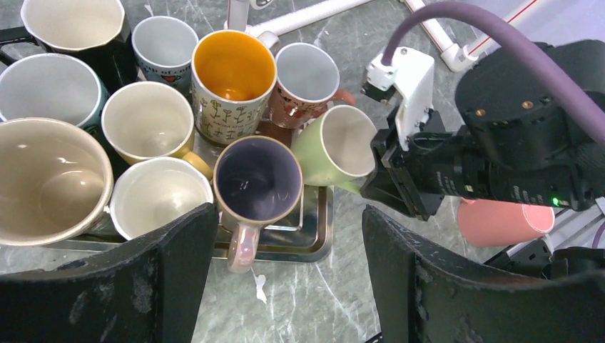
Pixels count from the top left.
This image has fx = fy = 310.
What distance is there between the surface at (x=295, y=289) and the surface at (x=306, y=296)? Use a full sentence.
The real-world distance between the surface at (x=295, y=289) and the surface at (x=306, y=296) is approximately 0.7 in.
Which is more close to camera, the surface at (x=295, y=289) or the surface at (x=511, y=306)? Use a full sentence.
Between the surface at (x=295, y=289) and the surface at (x=511, y=306), the one that comes first in depth is the surface at (x=511, y=306).
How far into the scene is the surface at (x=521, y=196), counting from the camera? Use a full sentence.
The distance from the camera to the surface at (x=521, y=196) is 8.6 in.
